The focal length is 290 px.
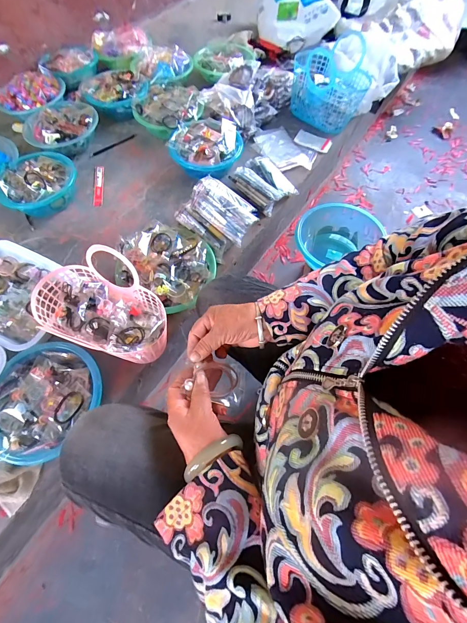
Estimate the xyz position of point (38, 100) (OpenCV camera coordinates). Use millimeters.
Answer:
(-697, -754, 979)

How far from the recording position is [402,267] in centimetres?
25.1

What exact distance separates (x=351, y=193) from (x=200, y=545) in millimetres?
1249

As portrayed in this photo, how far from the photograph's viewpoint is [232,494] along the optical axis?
0.303 metres

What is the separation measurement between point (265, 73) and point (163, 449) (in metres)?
1.277

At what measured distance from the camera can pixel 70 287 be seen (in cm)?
60.1

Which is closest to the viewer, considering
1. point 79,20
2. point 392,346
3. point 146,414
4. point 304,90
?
point 392,346

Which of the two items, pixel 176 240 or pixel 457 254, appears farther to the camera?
pixel 176 240

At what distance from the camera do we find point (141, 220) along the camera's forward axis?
854mm

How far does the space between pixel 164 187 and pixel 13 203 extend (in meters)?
0.421

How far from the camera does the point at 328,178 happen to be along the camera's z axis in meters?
1.215

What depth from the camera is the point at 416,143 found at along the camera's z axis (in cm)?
133.4

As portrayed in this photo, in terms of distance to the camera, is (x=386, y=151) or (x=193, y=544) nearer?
(x=193, y=544)

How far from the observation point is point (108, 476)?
0.342 metres

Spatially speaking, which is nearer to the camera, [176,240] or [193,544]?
[193,544]

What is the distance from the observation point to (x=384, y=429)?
14.7cm

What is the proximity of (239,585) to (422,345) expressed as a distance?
0.836 ft

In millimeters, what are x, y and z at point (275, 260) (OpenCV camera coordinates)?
(147, -185, 1039)

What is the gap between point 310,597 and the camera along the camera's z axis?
18.0 cm

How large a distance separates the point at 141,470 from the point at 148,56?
1.423 meters

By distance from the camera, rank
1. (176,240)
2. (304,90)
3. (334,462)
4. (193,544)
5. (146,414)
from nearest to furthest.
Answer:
(334,462), (193,544), (146,414), (176,240), (304,90)

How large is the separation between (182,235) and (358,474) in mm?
669

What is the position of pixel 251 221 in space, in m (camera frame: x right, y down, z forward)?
(0.047, -0.237, 0.758)
